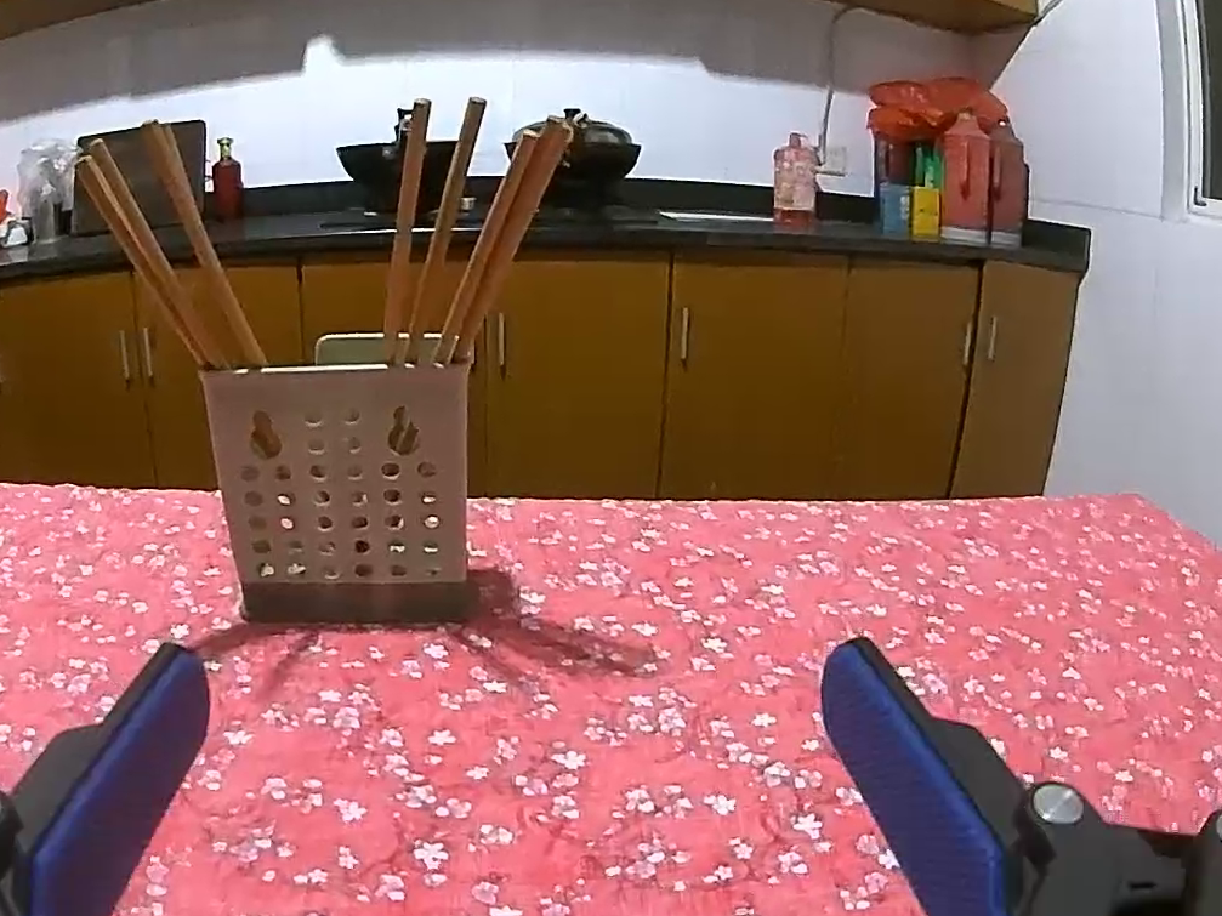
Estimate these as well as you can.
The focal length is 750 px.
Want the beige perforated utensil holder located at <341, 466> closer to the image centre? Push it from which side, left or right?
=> left
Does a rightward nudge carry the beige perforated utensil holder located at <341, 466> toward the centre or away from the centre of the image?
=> toward the centre
